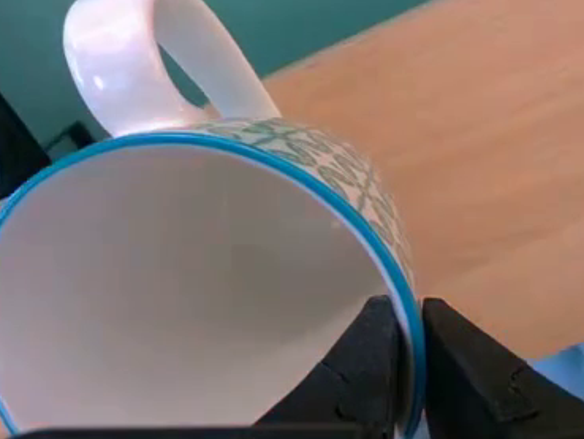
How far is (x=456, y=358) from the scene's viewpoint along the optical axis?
0.238 ft

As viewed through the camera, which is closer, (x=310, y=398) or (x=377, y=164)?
(x=310, y=398)

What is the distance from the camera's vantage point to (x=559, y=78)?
8.05 inches

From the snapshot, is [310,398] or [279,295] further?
[279,295]

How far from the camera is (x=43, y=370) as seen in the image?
0.12m

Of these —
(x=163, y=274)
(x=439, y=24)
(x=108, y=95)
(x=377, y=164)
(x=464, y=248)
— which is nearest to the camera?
(x=108, y=95)

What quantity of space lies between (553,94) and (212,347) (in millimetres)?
172

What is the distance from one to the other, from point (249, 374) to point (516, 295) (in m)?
0.17

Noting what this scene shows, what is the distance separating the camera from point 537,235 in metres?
0.23

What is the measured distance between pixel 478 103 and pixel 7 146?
0.870ft

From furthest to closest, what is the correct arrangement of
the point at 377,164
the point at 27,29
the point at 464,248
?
the point at 27,29 > the point at 464,248 > the point at 377,164

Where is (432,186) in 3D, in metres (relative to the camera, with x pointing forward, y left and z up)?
(0.221, -0.062, 0.015)

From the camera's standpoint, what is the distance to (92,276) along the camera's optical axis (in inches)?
5.09

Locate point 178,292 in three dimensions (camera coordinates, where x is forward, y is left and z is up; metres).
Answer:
(0.142, 0.030, -0.020)

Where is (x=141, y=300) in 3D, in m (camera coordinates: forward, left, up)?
(0.137, 0.038, -0.021)

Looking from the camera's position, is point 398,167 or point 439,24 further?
point 398,167

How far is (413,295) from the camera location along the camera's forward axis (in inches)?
3.47

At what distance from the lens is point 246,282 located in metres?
0.15

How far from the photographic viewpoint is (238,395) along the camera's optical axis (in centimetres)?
13.8

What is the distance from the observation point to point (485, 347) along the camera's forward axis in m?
0.08

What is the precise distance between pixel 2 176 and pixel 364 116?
21.2 centimetres

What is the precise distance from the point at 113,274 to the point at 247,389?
0.04m

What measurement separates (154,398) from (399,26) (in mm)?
154
